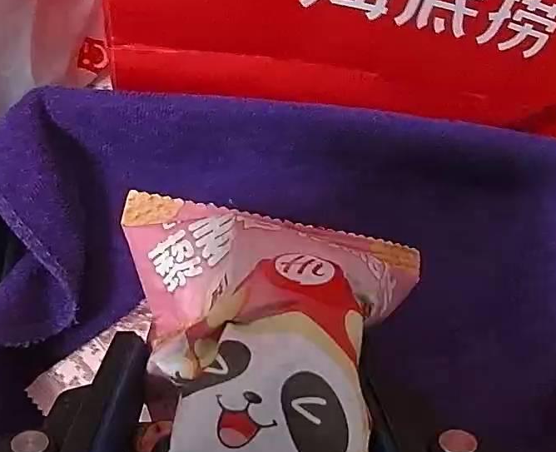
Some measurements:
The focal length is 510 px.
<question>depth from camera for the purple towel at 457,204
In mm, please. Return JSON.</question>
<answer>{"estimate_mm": 219}</answer>
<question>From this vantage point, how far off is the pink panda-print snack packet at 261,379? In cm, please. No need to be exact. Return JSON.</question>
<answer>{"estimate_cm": 8}</answer>
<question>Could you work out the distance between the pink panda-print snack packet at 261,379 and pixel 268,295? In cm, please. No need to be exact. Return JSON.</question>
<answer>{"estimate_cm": 2}</answer>
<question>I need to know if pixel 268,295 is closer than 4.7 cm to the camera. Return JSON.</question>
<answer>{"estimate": false}</answer>
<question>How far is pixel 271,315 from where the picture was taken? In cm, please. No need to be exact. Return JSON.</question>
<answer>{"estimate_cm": 9}</answer>
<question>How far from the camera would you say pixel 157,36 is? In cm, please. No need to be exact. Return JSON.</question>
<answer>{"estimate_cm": 17}</answer>
